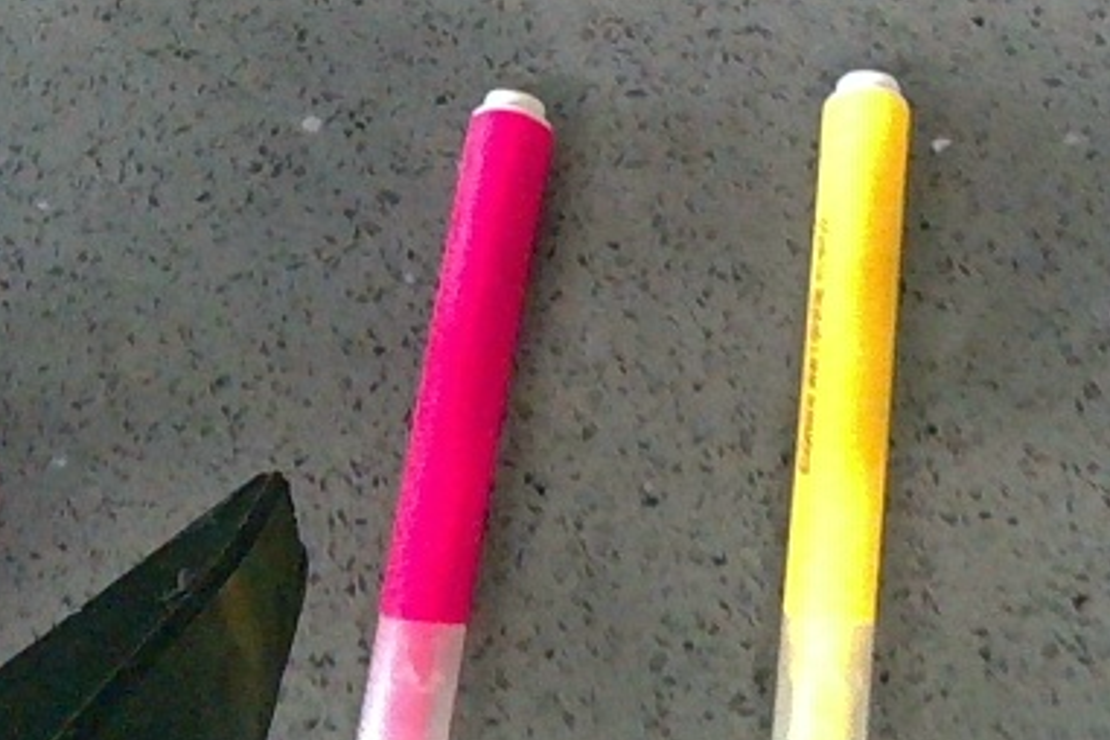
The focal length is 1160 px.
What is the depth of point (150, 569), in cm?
8.5
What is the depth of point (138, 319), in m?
0.227
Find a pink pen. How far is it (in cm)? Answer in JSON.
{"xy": [441, 514], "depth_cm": 19.7}
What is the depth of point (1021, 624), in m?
0.192
